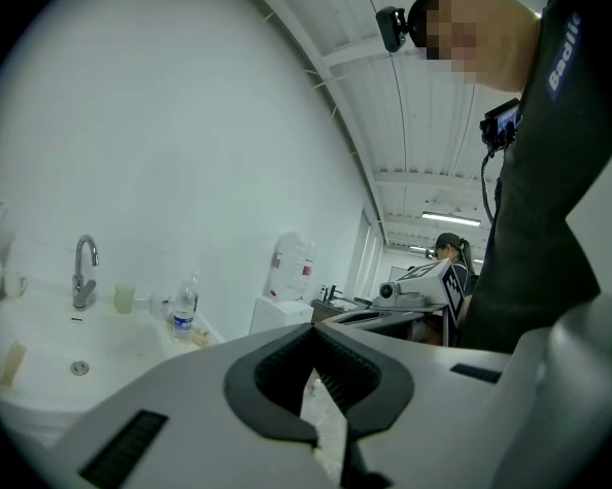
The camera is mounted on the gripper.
Give an estimate of the distance between pixel [421, 172] and pixel [388, 301].
A) 282.9 cm
B) 593.3 cm
=> A
Are the camera and pixel [277, 215] separated by more than 140 cm?
A) Yes
B) No
=> B
Need to know if pixel [388, 301] is further from the camera than pixel [445, 215].
A) Yes
B) No
=> B
which one is more distant pixel [272, 128] or pixel [329, 278]
A) pixel [272, 128]
B) pixel [329, 278]
=> B
